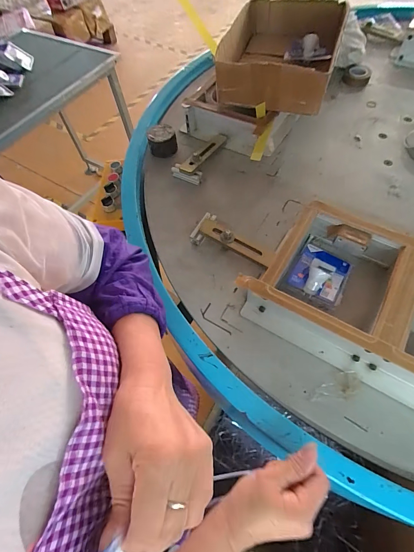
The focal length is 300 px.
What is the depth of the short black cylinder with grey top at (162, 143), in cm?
64.5
